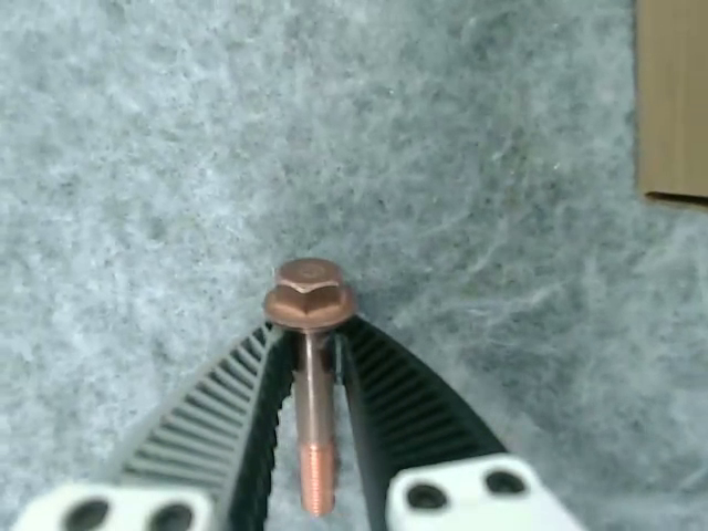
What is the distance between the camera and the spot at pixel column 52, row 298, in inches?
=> 5 in.
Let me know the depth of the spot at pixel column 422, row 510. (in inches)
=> 3 in.
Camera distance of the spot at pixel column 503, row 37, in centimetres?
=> 12 cm.
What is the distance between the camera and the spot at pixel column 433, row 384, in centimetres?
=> 10 cm.
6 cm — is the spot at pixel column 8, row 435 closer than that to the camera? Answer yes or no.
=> No.
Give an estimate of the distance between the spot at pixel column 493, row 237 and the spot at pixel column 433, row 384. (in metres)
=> 0.05 m.
